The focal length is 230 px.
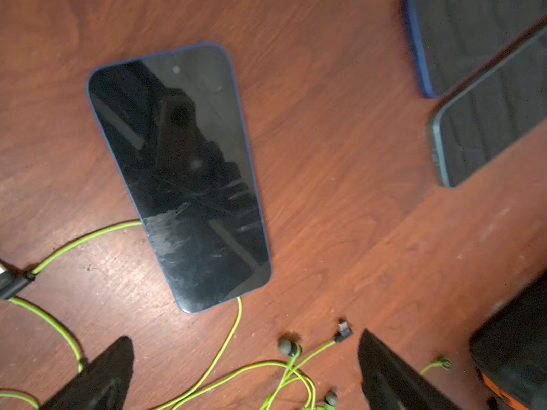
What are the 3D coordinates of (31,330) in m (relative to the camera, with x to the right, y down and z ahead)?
(-0.153, 0.075, 0.126)

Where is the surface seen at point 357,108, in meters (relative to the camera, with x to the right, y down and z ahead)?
(0.060, -0.066, 0.178)

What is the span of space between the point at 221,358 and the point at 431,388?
17.5 cm

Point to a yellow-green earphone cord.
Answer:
(228,340)

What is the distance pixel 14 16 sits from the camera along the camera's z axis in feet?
0.297

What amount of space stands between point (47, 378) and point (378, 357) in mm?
210

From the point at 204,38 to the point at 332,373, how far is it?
0.322m

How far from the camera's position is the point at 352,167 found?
0.192 meters

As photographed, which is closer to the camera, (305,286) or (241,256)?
(241,256)

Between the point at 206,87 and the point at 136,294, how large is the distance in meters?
0.135

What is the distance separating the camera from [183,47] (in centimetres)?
11.4

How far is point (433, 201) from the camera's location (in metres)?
0.246

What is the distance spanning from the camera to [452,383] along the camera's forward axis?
0.413 meters

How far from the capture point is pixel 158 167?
0.430 ft

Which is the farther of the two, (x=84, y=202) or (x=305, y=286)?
(x=305, y=286)

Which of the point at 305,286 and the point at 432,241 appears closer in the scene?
the point at 305,286

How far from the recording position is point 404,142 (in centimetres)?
20.7

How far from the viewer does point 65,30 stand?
9.9 centimetres
